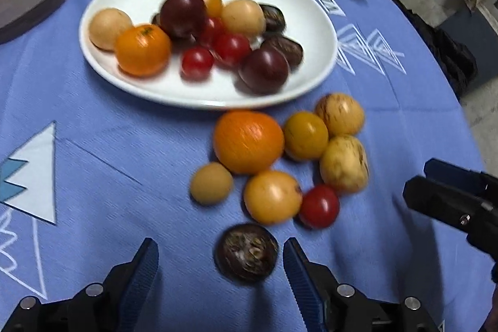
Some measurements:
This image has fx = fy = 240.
1. With the gripper opened to 3.4 centimetres, will the large orange @ [248, 142] fit between the fingers? Answer yes or no.
no
2. Tell me how wide the dark brown fruit @ [247, 257] is. Don't use digits.
four centimetres
3. Tell me which of the white plate @ [316, 29] and the dark brown fruit @ [247, 257] is more distant from the lens.
the white plate
